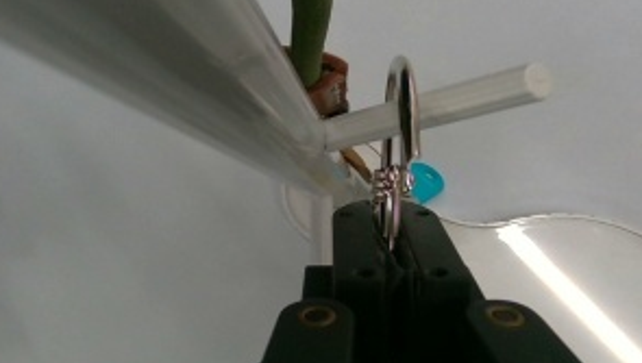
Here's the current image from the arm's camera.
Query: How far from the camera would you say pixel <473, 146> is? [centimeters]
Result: 24.3 centimeters
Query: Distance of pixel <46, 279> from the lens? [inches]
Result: 10.7 inches
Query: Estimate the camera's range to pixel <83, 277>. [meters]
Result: 0.269 meters
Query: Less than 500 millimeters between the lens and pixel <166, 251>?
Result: yes
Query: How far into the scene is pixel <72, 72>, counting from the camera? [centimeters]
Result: 28.4 centimeters
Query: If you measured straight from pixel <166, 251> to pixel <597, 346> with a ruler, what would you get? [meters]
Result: 0.226 meters
